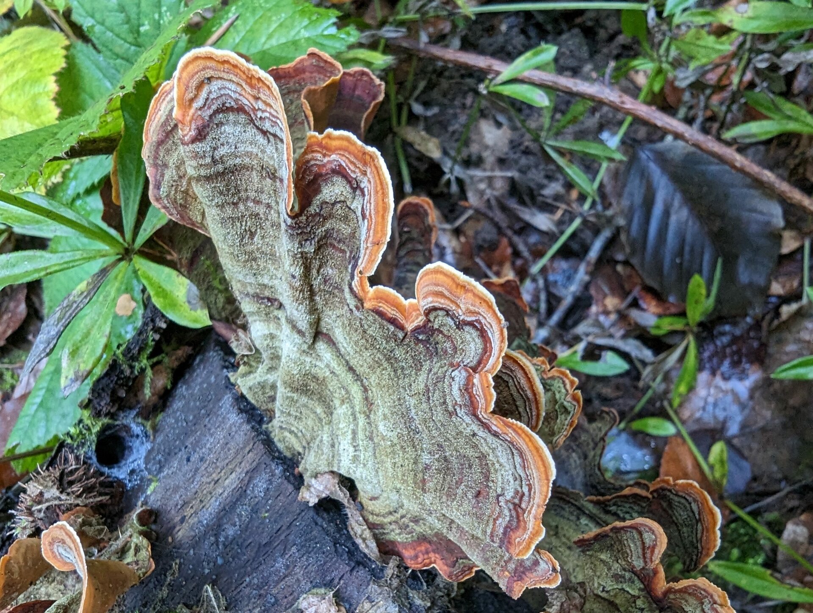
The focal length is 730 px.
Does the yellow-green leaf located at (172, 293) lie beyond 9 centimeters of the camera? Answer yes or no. yes
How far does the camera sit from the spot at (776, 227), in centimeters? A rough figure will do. 26 centimeters
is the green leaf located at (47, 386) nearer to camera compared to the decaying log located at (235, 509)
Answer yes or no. no
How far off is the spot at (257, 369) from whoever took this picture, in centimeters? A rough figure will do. 16 centimeters
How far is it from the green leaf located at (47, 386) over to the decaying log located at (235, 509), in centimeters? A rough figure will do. 6 centimeters
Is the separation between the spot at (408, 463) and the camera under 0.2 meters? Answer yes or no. yes
